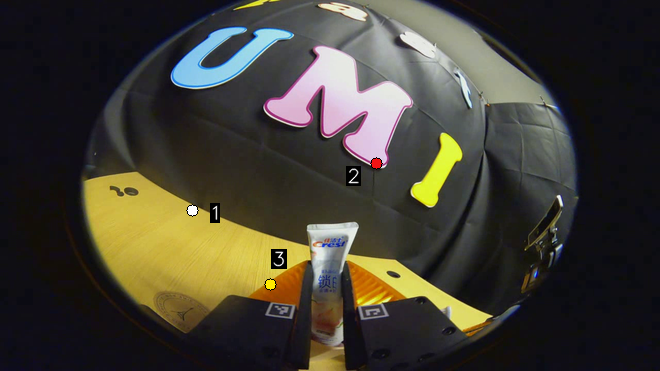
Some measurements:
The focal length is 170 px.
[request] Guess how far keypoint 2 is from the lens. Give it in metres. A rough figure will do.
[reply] 0.43m
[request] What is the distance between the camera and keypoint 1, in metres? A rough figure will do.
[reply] 0.34m
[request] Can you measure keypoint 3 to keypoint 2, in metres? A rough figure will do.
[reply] 0.41m
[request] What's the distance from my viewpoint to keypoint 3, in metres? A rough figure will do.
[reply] 0.09m
